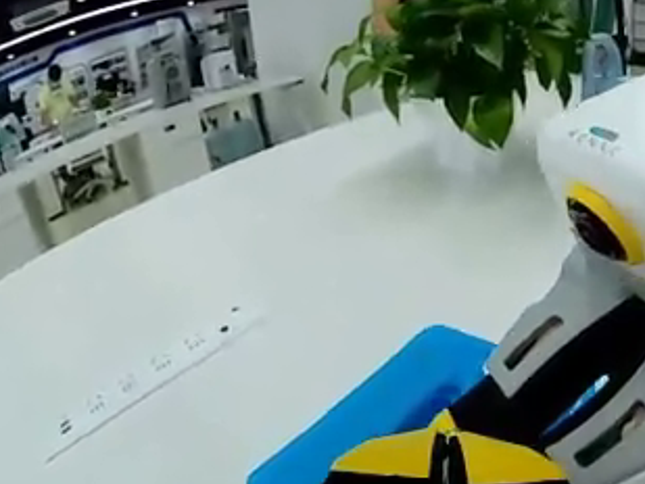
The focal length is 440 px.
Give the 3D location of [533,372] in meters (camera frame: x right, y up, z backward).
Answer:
(0.070, -0.047, -0.135)

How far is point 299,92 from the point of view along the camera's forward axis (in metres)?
3.242

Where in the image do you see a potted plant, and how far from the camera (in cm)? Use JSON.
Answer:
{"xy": [460, 53], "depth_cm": 52.7}

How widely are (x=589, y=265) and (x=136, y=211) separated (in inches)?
34.01

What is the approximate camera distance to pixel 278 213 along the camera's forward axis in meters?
0.676

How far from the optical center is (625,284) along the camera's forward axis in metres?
0.120

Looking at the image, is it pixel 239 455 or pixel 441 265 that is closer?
pixel 239 455

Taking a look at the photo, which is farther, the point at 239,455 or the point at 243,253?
the point at 243,253

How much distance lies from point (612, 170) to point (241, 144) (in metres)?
3.864

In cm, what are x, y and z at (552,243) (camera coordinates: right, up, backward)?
(24.8, -0.3, -43.4)

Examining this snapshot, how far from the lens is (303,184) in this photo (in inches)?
30.26

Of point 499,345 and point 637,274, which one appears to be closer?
point 637,274

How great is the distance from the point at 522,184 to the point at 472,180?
7.9cm

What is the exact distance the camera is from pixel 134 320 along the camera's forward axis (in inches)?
19.29

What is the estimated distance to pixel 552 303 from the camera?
0.145 metres

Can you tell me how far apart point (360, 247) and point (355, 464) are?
1.459ft

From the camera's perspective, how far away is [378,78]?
2.051 ft

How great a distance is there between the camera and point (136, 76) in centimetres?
485.1
